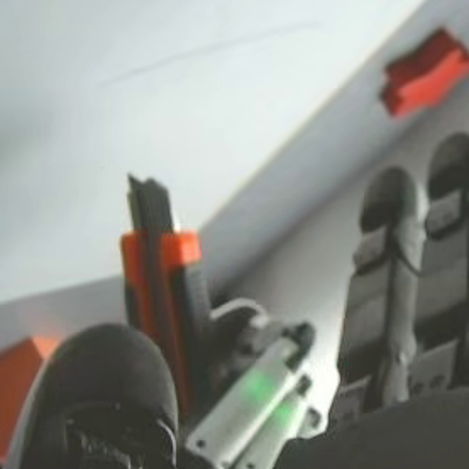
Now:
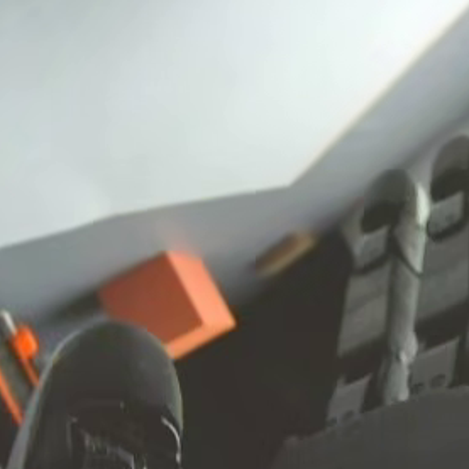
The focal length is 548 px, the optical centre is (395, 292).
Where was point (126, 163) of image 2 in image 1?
out of view
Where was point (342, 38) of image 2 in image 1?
[206, 134]
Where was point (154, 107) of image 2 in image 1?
[11, 208]
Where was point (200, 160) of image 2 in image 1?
[65, 249]
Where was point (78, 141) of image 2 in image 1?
out of view
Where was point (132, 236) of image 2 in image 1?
out of view
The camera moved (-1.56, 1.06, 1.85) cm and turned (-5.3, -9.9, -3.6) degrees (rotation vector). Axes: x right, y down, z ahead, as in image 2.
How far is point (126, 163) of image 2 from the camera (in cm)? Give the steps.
Same point in image 1: out of view, so can't triangulate
Depth ≈ 24.5 cm
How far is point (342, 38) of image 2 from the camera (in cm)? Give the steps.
Same point in image 1: (206, 134)
Lens distortion: small
With the camera's turn undone = (206, 134) rotated by (5.3, 9.9, 3.6) degrees = (314, 77)
Shift in y = 77 - 38 = 39 px
Pixels from centre = 77 - 292 = -215 px
Depth = (focal length × move down - pixels from centre × move ahead) / shift = (548 × 1.06 - (-215) × 1.85) / 39 = (580.88 - (-397.75)) / 39 = 978.63 / 39 = 25.1 cm
